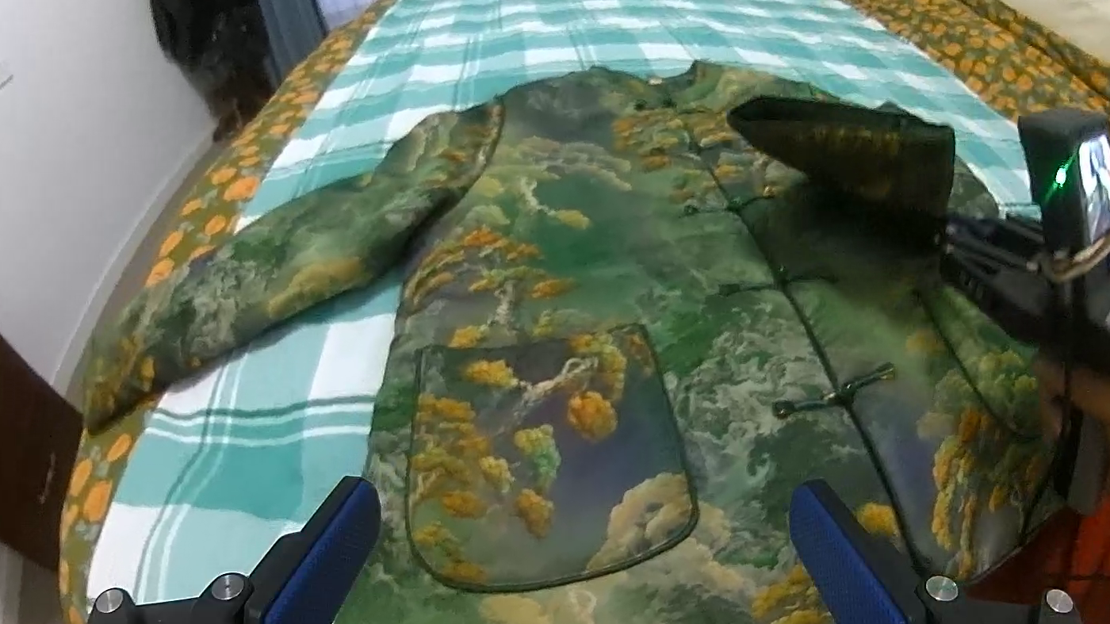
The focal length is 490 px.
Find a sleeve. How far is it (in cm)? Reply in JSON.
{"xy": [337, 238], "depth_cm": 35.2}
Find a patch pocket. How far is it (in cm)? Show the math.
Pixel: (548, 470)
Endpoints: (407, 475), (681, 447)
Span in the image = sqrt((681 - 407)**2 + (475 - 447)**2) = 275 px
Physical span ~ 13.1 cm
Depth = focal length * physical span / span in the image = 490 * 13.1 / 275 = 23.3 cm
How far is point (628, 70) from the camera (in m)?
0.59
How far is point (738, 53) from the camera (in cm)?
65.8
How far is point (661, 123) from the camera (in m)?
0.45
